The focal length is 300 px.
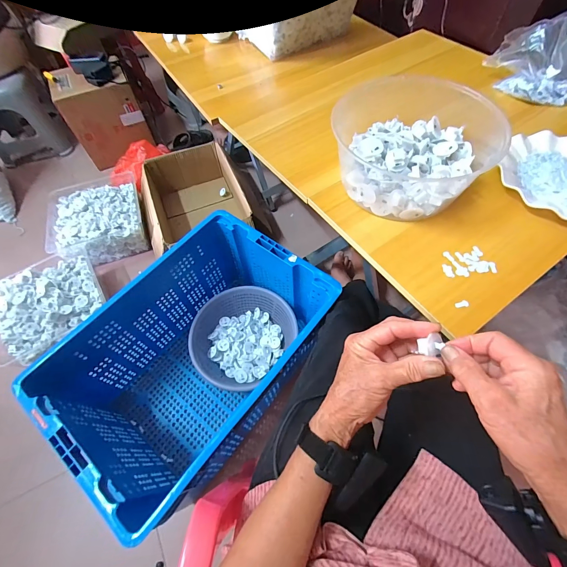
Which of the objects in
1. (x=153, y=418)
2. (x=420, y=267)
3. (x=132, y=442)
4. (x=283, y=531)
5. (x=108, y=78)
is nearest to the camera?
(x=283, y=531)

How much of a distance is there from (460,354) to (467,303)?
0.126 m

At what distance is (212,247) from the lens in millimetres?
863

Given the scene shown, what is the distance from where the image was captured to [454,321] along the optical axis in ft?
1.232

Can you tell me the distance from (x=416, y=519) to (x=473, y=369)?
238 mm

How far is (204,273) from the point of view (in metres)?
0.886

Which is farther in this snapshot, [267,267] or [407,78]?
[267,267]

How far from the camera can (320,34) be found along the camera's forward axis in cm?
82.7

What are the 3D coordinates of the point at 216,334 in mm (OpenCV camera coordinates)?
(-198, 152, 902)

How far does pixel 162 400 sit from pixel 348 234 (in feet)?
2.400

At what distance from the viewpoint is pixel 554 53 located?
0.557m

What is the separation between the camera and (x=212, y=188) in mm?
1275

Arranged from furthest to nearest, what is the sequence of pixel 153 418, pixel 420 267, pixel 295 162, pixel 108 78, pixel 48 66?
pixel 48 66 > pixel 108 78 > pixel 153 418 > pixel 295 162 > pixel 420 267

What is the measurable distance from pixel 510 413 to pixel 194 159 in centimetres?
127.1

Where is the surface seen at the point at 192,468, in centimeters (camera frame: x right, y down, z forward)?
(-15.4, 31.4, 51.5)

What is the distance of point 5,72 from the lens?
129.5 centimetres

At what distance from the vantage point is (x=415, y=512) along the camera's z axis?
0.376m

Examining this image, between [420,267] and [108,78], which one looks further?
[108,78]

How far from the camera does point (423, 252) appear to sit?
42.5cm

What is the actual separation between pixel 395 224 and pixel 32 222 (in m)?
1.393

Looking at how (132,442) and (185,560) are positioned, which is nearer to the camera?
(185,560)

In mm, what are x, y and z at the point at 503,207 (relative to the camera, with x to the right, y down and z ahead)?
(329, -114, 456)

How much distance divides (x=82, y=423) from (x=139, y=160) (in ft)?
3.355
